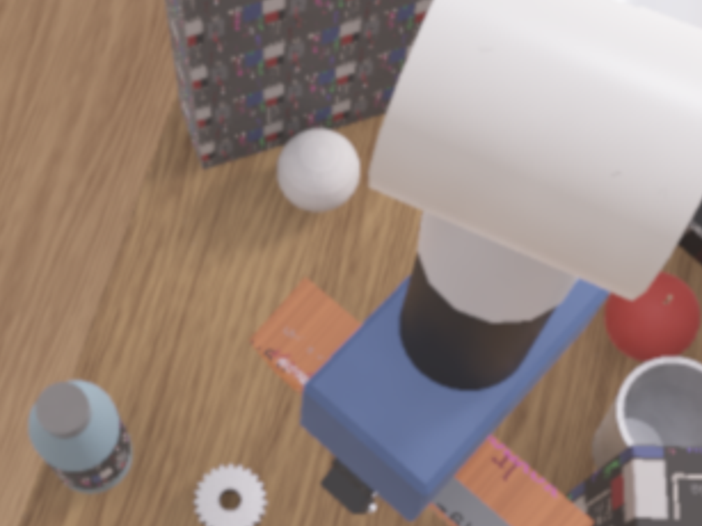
Q: the spot at pixel (607,399) or the spot at pixel (689,92) nearer to camera
A: spot at pixel (689,92)
Q: the spot at pixel (280,312) or the spot at pixel (618,307) nearer to camera
A: spot at pixel (280,312)
Q: the spot at pixel (373,330) or the spot at pixel (378,3) nearer to camera
A: spot at pixel (373,330)
Q: From where this photo was taken, how far away is the ball located at (318,170)? (Unit: millimeters)
A: 793
Q: Looking at this photo, what's the depth of the spot at pixel (357,40)? (Unit: millimeters)
A: 760
Q: distance the spot at pixel (378,3) and the spot at pixel (357,40)
(Unit: millimeters)
A: 37
Q: Determine the distance from the ball located at (318,170) to the spot at pixel (618,307). (Unit: millimeters)
A: 216
